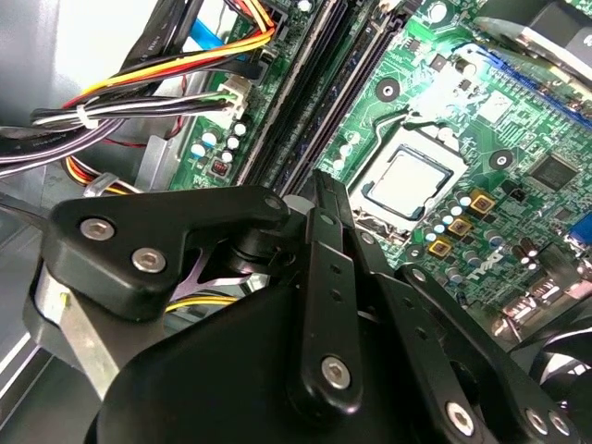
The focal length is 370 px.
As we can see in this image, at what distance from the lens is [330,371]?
0.065 metres

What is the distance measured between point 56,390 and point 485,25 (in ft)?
0.954

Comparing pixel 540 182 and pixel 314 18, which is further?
pixel 540 182

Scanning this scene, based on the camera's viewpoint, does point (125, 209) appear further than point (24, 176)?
No

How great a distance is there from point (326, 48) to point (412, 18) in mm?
41

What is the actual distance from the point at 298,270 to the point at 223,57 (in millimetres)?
92

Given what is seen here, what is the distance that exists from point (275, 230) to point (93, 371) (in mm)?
61

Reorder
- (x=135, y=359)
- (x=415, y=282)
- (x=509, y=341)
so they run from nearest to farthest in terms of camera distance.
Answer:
(x=135, y=359) → (x=415, y=282) → (x=509, y=341)

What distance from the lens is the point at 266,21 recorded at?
0.466 ft

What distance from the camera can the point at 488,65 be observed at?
17.2cm

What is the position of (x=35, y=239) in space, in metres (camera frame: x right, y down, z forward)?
(-0.124, 0.010, 0.173)

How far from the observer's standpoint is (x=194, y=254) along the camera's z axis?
4.01 inches

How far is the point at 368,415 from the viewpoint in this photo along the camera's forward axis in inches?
2.67

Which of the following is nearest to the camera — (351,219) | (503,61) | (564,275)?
(351,219)

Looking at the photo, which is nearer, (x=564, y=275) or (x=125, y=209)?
(x=125, y=209)

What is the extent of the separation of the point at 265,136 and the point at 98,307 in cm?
13.7

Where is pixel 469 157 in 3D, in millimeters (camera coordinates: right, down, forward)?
(96, -34, 200)

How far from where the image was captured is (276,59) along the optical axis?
17.6 centimetres

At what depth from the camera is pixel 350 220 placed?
0.463ft

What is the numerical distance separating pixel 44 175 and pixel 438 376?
18.9 centimetres

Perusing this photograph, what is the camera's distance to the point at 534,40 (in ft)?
0.353

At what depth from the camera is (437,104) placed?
0.185 meters

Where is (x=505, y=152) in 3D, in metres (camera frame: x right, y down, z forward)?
(0.113, -0.036, 0.195)
